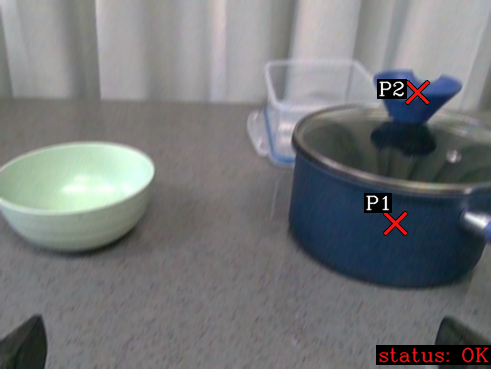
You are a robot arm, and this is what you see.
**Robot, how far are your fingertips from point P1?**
25.8 centimeters

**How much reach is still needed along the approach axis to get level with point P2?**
26.5 centimeters

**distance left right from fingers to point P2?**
Right by 15.3 centimeters

